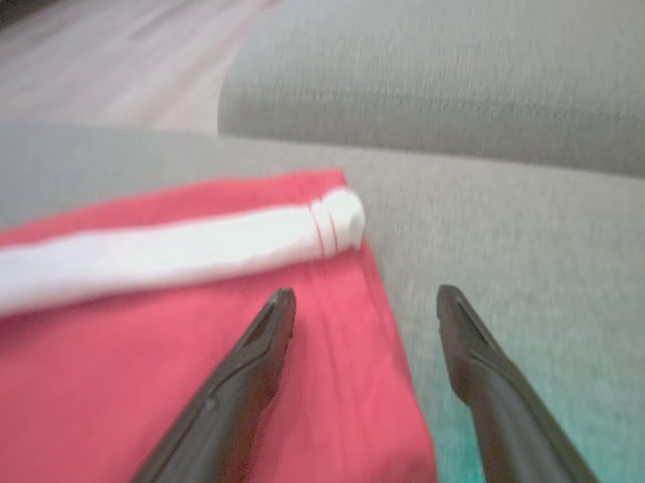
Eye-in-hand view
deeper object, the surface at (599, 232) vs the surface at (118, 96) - the surface at (118, 96)
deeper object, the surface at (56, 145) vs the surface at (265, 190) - the surface at (56, 145)
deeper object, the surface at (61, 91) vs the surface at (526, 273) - the surface at (61, 91)
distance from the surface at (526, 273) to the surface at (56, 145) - 24.4cm
